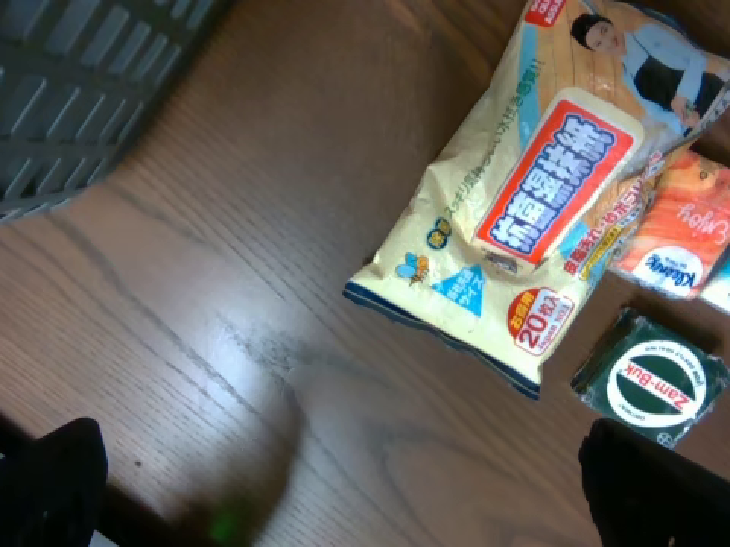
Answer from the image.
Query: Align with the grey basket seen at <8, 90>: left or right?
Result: left
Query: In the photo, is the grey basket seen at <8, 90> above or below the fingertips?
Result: Above
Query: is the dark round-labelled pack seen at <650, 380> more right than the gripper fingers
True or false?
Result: True
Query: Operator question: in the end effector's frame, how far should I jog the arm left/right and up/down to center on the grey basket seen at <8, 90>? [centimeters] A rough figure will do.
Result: left: 11, up: 6
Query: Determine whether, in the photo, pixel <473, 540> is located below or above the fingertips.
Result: Below
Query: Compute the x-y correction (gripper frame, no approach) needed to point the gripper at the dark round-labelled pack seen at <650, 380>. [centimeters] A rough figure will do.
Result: right: 18, down: 11
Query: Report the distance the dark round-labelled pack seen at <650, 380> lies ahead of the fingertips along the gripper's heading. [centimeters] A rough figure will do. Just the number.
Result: 16
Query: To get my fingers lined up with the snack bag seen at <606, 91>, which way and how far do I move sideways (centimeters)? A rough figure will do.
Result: right: 13
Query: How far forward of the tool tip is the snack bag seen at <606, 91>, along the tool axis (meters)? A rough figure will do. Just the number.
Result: 0.18
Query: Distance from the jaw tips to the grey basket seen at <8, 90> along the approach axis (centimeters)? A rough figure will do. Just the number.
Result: 11
